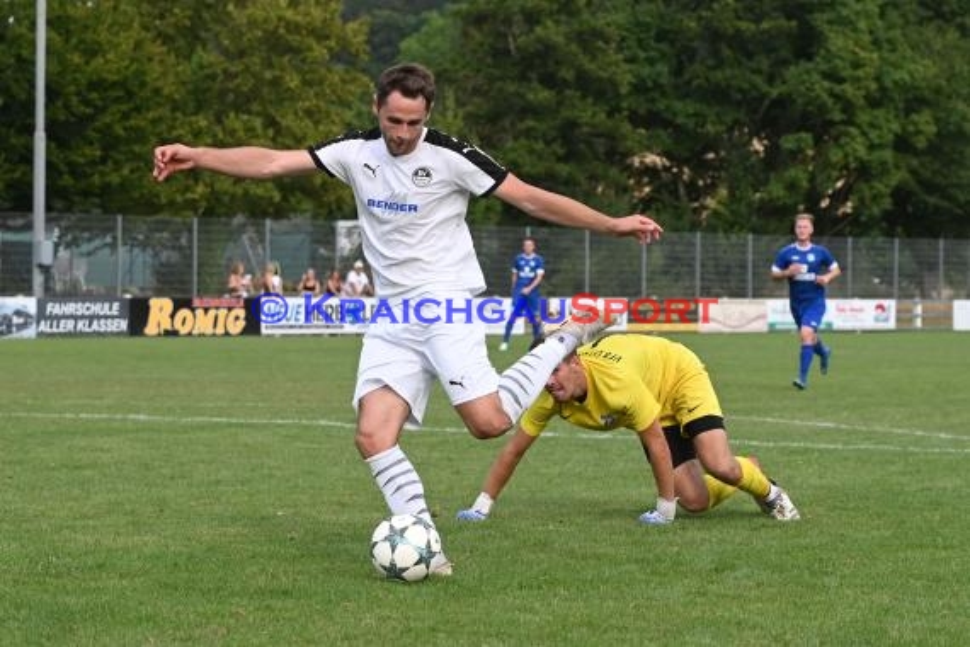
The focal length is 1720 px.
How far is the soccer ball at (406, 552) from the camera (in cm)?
702.7
